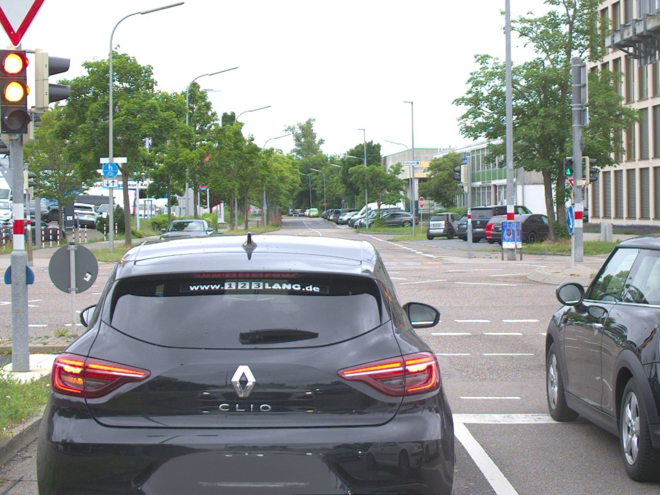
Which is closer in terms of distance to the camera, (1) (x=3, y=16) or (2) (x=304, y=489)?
(2) (x=304, y=489)

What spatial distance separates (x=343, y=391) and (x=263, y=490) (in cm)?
49

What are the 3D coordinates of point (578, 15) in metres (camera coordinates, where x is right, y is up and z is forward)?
(10.19, 9.48, 58.09)

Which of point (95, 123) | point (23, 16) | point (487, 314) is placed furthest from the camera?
point (95, 123)

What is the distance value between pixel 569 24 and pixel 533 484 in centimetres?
5146

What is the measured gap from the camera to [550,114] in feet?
187

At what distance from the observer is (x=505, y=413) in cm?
1117

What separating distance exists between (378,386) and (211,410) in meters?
0.65

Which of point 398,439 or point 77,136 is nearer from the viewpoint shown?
point 398,439

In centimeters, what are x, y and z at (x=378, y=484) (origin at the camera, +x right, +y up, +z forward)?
(18, -89, 536)

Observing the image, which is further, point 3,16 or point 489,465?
point 3,16

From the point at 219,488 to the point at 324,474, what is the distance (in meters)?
0.40

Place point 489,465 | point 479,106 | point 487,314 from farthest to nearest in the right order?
1. point 479,106
2. point 487,314
3. point 489,465

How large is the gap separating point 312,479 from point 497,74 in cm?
5255

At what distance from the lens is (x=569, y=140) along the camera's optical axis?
57710mm

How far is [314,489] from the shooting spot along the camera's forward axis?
17.6ft

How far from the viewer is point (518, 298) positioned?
2499 cm

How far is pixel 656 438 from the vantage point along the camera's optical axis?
25.4 feet

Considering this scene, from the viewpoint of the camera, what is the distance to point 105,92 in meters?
55.9

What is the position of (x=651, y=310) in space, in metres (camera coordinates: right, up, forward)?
(1.90, -0.37, 8.39)

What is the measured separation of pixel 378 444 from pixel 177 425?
2.50 feet

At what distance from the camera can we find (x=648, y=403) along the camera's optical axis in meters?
7.90

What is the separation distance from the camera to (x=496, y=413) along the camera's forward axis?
1124 cm
